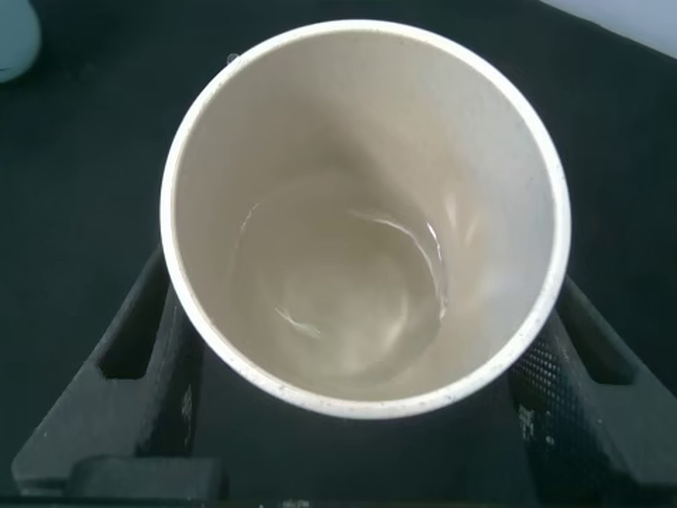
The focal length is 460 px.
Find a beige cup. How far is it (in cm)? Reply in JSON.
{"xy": [443, 195], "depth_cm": 11.9}
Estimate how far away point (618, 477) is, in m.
0.067
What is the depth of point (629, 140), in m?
0.288
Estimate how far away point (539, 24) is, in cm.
31.1
